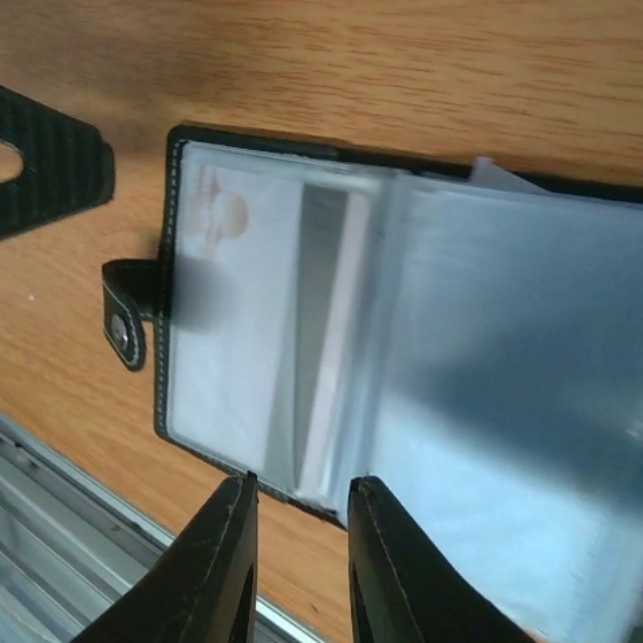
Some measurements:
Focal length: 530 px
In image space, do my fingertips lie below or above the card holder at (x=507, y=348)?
below
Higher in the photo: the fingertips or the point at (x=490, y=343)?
the point at (x=490, y=343)
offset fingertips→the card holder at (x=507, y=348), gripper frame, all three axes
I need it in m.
right 0.043 m, up 0.018 m, forward 0.026 m
